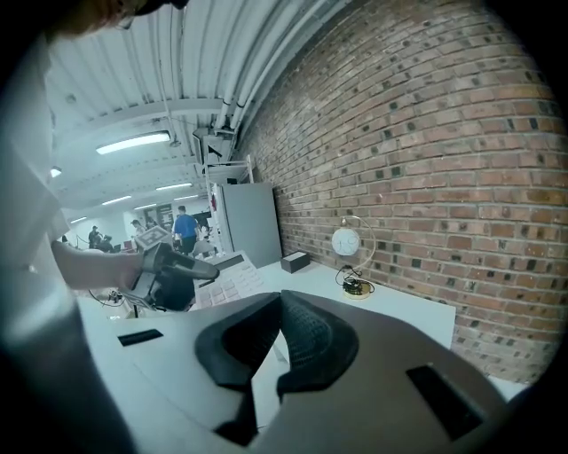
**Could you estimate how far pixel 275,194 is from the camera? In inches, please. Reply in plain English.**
Seen from the camera, pixel 275,194 lies at a depth of 58.1 in.

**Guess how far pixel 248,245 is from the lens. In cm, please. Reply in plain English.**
The camera sees pixel 248,245 at a depth of 126.0 cm.

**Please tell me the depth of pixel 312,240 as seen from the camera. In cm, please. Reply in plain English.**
Seen from the camera, pixel 312,240 lies at a depth of 108.4 cm.

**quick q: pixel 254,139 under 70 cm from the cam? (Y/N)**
N

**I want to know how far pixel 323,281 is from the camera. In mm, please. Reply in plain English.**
From the lens, pixel 323,281 is about 795 mm away.

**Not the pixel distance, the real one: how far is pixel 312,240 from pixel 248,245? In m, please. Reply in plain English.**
The distance from pixel 312,240 to pixel 248,245 is 0.612 m.

